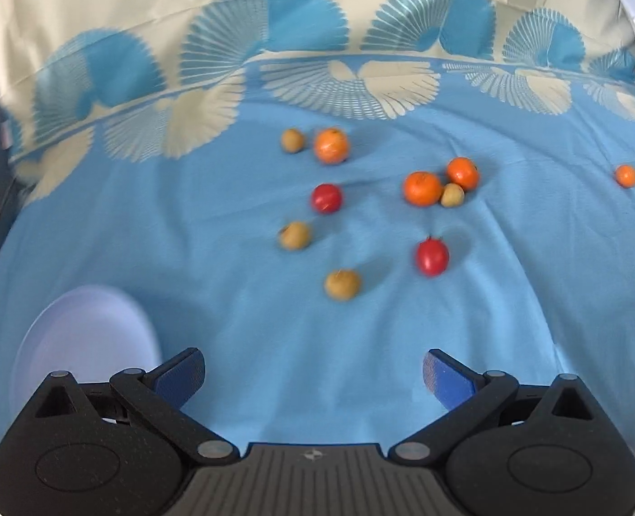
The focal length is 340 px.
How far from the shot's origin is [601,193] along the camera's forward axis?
1.059 ft

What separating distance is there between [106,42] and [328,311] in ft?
1.678

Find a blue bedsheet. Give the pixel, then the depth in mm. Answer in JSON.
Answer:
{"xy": [190, 262], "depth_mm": 311}

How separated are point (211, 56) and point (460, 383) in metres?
0.527

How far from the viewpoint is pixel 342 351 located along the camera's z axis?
0.831ft

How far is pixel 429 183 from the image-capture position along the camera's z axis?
31.2cm

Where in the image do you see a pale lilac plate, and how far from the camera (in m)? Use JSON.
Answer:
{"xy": [86, 330], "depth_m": 0.268}

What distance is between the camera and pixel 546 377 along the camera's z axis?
219 mm

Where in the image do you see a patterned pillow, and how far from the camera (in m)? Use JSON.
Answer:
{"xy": [280, 23], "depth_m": 0.412}

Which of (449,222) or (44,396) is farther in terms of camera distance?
(449,222)

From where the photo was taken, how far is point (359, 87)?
0.432m

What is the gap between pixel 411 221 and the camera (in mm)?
317

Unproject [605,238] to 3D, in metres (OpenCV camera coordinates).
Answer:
(0.340, -0.027, 0.288)

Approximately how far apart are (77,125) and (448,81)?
24.09 inches

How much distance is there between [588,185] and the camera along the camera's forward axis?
1.077ft

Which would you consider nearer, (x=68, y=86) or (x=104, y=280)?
(x=104, y=280)

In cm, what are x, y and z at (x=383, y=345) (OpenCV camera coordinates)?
(5.2, 6.8, 25.4)

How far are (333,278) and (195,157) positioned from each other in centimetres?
24.7

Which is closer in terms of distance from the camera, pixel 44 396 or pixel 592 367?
pixel 44 396

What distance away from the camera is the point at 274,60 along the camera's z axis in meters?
0.410
